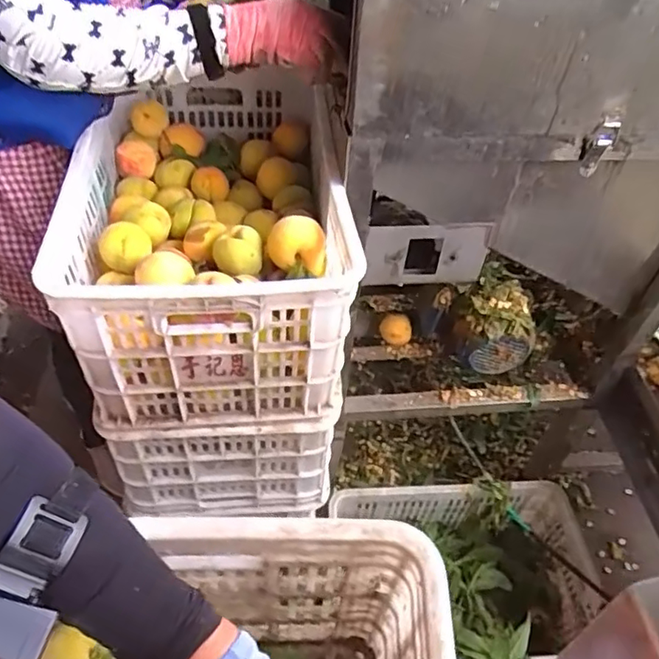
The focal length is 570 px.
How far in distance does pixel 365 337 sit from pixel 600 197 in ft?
2.06

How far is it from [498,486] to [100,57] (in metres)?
1.13

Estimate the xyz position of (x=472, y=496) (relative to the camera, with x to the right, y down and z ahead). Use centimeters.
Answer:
(32.6, 38.0, 129.7)

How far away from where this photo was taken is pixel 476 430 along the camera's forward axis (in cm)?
160.2

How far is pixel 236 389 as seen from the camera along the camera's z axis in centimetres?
76.4

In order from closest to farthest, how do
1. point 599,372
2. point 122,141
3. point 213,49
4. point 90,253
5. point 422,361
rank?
point 213,49, point 90,253, point 122,141, point 599,372, point 422,361

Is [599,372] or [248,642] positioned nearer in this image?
[248,642]

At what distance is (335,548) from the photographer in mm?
447

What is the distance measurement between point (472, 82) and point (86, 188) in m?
0.50

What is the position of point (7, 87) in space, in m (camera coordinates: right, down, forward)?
(-0.373, -0.280, 0.655)

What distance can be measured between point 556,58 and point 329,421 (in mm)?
558

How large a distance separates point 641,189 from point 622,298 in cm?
22.0

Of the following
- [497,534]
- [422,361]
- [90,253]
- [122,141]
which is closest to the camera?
[90,253]

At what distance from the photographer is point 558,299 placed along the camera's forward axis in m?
1.41

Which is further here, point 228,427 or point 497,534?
point 497,534

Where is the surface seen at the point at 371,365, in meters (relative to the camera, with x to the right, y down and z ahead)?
(0.137, 0.115, 1.839)

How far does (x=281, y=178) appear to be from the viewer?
0.92 metres

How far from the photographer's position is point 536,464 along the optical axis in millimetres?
1646

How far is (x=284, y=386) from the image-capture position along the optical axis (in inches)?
30.82

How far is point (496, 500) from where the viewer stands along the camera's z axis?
4.151 feet

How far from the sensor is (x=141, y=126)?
0.92m

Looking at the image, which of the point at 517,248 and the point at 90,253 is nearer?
the point at 90,253

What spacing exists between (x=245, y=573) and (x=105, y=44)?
55.3 centimetres
